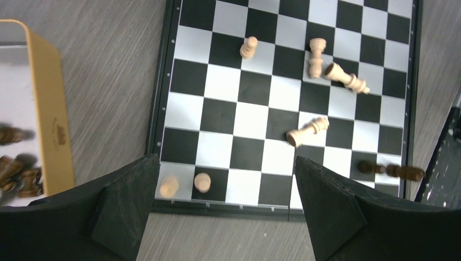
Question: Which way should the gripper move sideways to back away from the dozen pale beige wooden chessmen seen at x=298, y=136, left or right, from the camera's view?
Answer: left

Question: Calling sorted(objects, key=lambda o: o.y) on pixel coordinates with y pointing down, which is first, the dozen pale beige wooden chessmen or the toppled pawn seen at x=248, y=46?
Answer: the toppled pawn

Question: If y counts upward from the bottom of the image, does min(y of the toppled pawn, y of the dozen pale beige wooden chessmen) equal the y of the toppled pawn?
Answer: no

